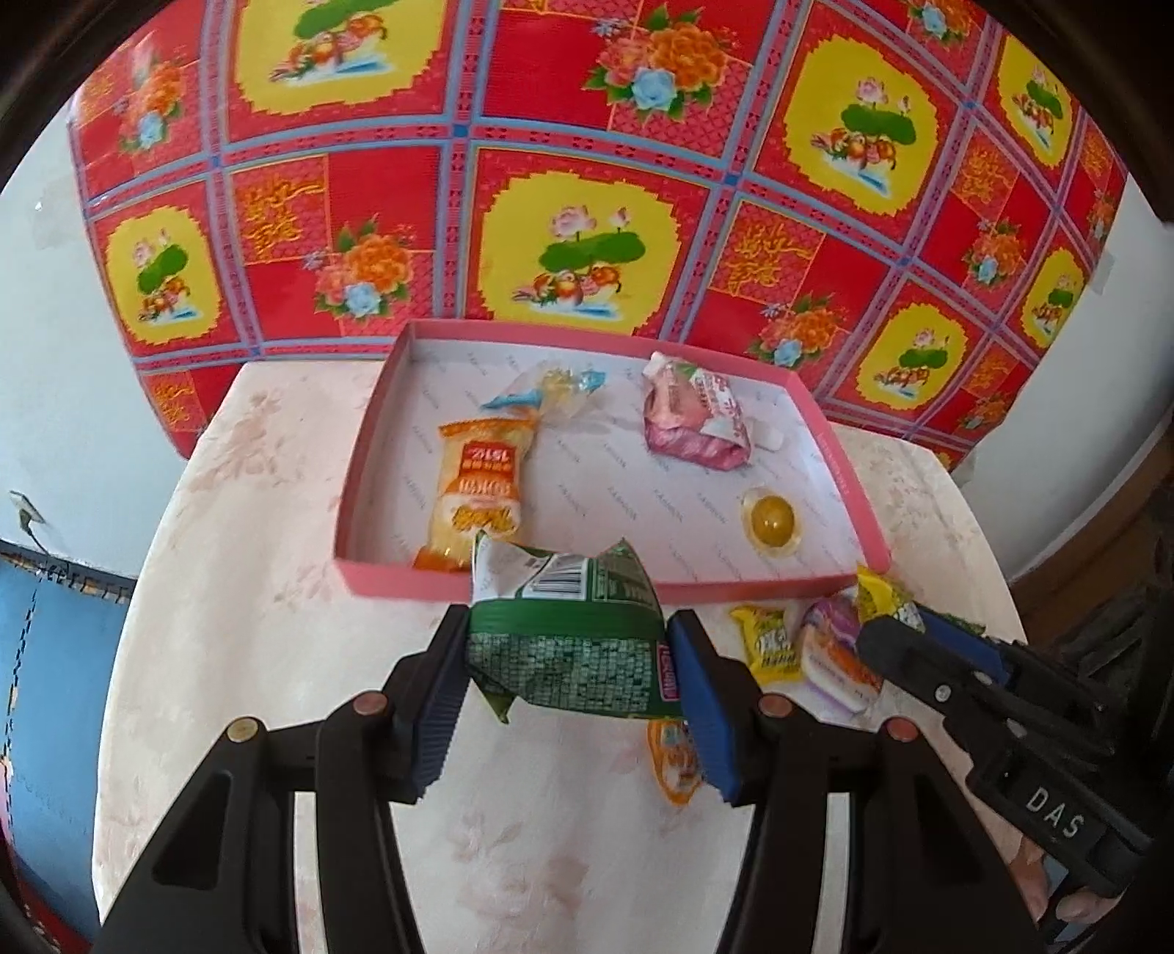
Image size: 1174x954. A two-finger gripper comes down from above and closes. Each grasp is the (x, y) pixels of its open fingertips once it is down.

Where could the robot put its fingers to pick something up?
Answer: [[760, 494], [786, 563]]

